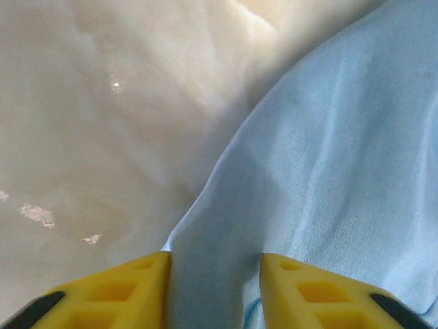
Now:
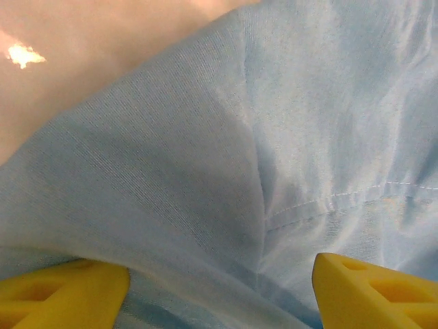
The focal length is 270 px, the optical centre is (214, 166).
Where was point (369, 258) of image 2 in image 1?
[320, 265]
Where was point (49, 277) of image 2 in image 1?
on the gripper
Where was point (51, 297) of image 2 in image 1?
on the gripper
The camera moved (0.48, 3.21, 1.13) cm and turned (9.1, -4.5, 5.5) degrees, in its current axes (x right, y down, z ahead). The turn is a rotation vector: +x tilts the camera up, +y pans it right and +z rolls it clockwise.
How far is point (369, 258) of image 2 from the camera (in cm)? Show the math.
Same point in image 1: (320, 265)
Lens distortion: small
Corrected for the turn = (320, 265) rotated by (-9.1, 4.5, -5.5) degrees = (367, 309)
Parallax in y = 309 - 258 = 51 px
Pixels from centre = 309 - 166 = 143 px
Depth = (focal length × move down - pixels from centre × move ahead) / parallax = (270 × 3.21 - 143 × 1.13) / 51 = (866.7 - 161.59) / 51 = 705.11 / 51 = 13.8 cm
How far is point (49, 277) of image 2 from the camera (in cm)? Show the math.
Same point in image 1: it moves with the camera, so can't triangulate
Depth by eye ≈ 7.1 cm
